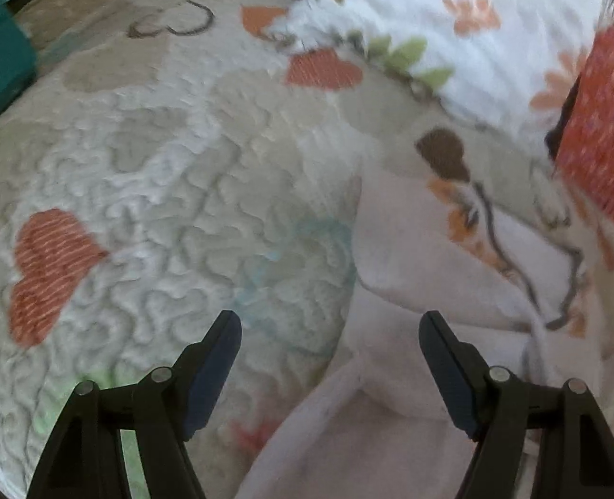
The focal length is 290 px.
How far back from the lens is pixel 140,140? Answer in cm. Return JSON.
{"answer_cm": 18.5}
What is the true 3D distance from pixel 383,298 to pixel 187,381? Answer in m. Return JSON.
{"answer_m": 0.136}
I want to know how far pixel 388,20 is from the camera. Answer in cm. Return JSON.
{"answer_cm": 25.4}
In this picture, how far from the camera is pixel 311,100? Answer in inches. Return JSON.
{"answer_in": 9.8}
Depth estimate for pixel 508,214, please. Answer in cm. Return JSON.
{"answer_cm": 26.0}
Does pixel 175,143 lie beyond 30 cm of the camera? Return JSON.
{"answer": false}
